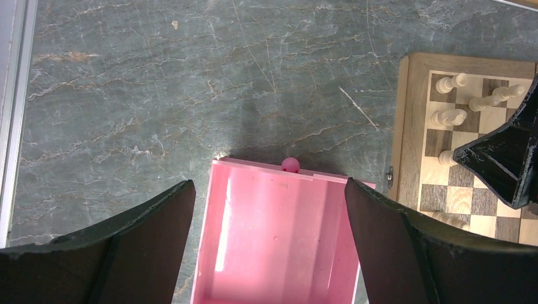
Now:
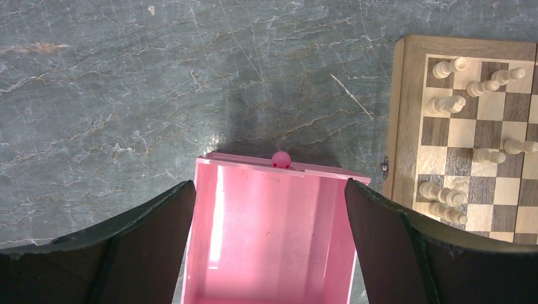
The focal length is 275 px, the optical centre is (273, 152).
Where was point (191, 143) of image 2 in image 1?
[206, 148]
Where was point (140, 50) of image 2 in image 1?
[162, 60]
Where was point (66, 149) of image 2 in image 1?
[88, 149]
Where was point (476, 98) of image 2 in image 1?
[478, 113]
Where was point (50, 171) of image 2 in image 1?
[72, 170]
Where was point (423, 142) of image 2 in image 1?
[427, 153]
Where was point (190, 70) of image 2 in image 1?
[207, 80]
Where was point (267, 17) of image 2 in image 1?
[280, 33]
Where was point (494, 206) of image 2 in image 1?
[497, 217]
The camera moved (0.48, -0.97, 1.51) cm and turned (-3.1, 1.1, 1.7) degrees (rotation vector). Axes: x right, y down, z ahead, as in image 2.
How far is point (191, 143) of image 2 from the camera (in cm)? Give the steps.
In image 1: (206, 148)
Lens distortion: small
Corrected for the turn = (206, 148) rotated by (3.1, -1.1, -1.7) degrees = (200, 135)
Disparity in x = 200 - 191 = 9 px, too small to triangulate
Depth by eye ≈ 29.7 cm
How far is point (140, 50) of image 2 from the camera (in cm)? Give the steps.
In image 1: (162, 60)
Lens distortion: small
Corrected for the turn = (162, 60) rotated by (3.1, -1.1, -1.7) degrees = (151, 46)
Disparity in x = 151 - 140 = 11 px
Pixels from centre = 151 - 273 = -122 px
Depth = (focal length × move right - pixels from centre × move ahead) / disparity = (275 × 0.48 - (-122) × 1.51) / 11 = (132 - (-184.22)) / 11 = 316.22 / 11 = 28.7 cm
